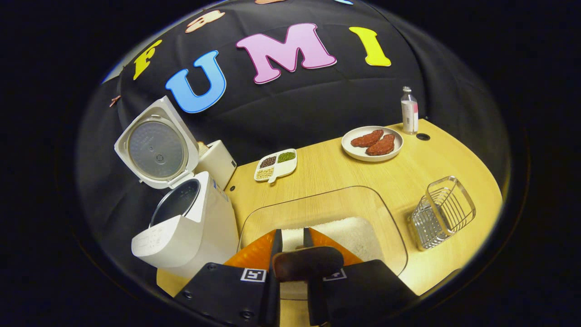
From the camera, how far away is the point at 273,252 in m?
0.097

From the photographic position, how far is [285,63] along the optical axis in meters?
0.436

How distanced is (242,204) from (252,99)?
459 millimetres

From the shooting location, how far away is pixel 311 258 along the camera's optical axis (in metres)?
0.075

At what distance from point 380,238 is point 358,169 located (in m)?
0.214

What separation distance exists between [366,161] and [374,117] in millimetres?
384

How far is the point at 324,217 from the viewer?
0.888ft

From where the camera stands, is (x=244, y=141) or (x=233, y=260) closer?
(x=233, y=260)

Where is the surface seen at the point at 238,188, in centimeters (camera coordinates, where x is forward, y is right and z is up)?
(48.5, -18.8, -8.5)

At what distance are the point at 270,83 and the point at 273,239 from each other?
589 millimetres

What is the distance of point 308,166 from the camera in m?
0.445

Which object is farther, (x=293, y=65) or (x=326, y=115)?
(x=326, y=115)

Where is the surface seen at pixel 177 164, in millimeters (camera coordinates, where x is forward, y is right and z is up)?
(308, -314, 7)

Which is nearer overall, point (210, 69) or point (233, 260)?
point (233, 260)

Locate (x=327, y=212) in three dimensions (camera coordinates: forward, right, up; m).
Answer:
(0.280, 0.074, -0.107)

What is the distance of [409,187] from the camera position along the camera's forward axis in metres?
0.234

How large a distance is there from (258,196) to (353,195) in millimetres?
260

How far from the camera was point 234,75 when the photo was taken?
0.451m

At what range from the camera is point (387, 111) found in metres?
0.558

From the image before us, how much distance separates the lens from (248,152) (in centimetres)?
67.5

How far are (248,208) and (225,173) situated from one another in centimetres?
23.8

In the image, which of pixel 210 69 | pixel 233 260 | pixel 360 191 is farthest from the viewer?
pixel 210 69

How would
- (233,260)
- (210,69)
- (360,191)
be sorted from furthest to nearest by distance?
(210,69) → (360,191) → (233,260)
